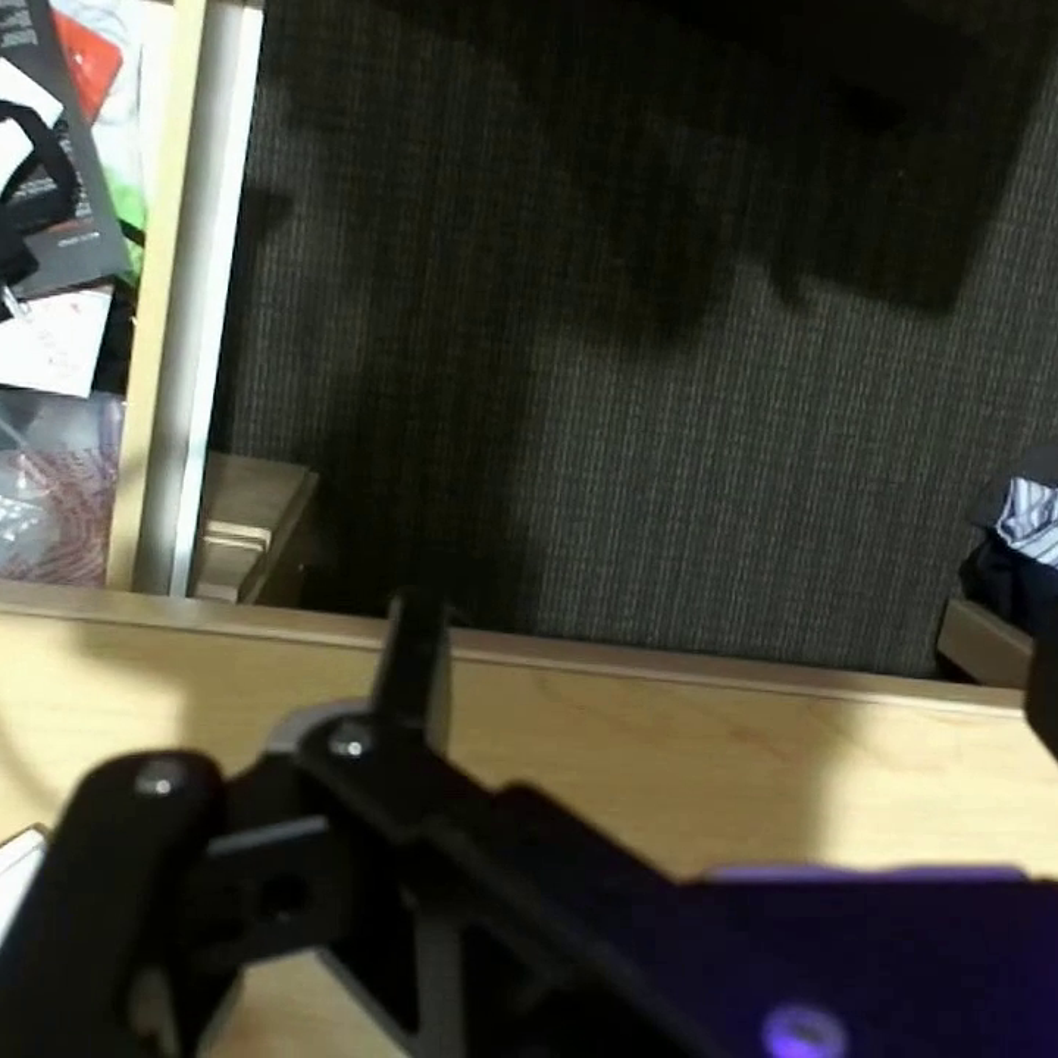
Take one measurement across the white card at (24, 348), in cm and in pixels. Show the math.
Real size ≈ 3.9 cm
Endpoints: (19, 389), (32, 300)
Size in pixels = √((32 − 19)² + (389 − 300)²) = 90 px
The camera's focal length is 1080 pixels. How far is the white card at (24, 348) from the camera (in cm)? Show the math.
Distance = focal length × real size / size in pixels = 1080 × 3.9 / 90 = 46.8 cm
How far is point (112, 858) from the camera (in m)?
0.095
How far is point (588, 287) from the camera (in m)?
1.081
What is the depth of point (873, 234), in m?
1.098
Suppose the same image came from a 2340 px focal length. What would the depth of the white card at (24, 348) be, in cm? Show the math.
Distance = focal length × real size / size in pixels = 2340 × 3.9 / 90 = 101.4 cm
